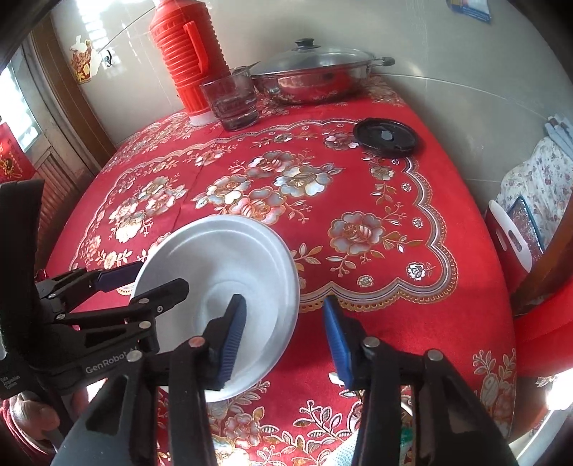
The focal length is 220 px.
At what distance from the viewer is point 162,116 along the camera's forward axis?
0.578 meters

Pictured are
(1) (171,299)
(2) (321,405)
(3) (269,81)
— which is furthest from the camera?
(3) (269,81)

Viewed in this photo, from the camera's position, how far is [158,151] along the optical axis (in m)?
0.391

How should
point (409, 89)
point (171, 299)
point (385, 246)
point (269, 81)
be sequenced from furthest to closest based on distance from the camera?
1. point (409, 89)
2. point (269, 81)
3. point (385, 246)
4. point (171, 299)

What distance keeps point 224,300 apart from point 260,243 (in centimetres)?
5.9

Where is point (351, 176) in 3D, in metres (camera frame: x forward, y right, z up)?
(0.217, 0.071, 0.069)

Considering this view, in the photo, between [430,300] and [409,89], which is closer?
[430,300]

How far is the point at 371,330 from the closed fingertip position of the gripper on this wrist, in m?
0.063

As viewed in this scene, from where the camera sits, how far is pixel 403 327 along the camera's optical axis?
0.128 m

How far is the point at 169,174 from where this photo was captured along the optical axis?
0.315m

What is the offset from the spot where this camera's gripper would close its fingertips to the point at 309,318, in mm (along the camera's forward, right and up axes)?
(21, 17, -18)

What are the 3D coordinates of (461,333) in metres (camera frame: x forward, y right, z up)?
(0.110, 0.128, -0.066)

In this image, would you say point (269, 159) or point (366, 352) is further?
point (269, 159)

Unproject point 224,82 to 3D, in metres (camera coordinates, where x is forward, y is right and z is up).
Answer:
(0.261, -0.091, 0.242)

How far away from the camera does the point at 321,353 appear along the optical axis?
0.134 m

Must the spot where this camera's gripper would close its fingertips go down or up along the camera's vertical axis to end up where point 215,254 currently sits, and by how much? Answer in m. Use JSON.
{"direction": "up", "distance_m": 0.027}

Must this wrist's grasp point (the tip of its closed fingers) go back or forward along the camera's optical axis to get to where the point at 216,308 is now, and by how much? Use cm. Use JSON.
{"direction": "forward", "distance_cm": 3.5}

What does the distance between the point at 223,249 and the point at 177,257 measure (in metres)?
0.040

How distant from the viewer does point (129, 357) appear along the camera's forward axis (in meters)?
0.060

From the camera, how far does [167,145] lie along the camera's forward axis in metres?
0.395

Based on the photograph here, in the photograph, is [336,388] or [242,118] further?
[242,118]

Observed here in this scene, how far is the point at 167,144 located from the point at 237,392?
0.485 meters

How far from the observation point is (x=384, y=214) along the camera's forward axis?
0.597 ft

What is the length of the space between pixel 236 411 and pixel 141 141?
685 mm

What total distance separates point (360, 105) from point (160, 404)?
47.1 cm

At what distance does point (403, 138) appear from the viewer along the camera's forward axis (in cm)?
22.0

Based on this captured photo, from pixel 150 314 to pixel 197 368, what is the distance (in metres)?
0.072
